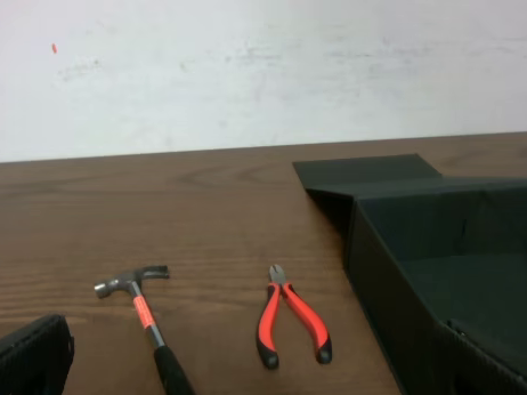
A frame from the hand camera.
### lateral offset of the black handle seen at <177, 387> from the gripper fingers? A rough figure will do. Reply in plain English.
The lateral offset of the black handle seen at <177, 387> from the gripper fingertips is 5 cm to the left.

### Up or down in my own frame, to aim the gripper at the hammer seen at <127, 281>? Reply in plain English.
For pointing at the hammer seen at <127, 281>, the required vertical shift in the gripper's own frame is down.

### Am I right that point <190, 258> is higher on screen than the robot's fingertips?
Yes.

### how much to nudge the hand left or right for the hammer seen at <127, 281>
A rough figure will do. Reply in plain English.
The left-right offset of the hammer seen at <127, 281> with respect to the end effector is 12 cm to the left.

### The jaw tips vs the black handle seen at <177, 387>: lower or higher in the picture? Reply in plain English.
In the picture, the jaw tips appear higher than the black handle seen at <177, 387>.

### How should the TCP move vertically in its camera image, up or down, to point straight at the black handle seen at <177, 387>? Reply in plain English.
In this camera frame, the fingers aim at the black handle seen at <177, 387> once they move down.

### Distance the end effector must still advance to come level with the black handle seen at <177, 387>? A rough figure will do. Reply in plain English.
Measured along the approach axis, the fingertips are short of the black handle seen at <177, 387> by 10 cm.

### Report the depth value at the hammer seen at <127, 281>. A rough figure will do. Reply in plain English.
From where the picture was taken, the hammer seen at <127, 281> is about 34 cm away.

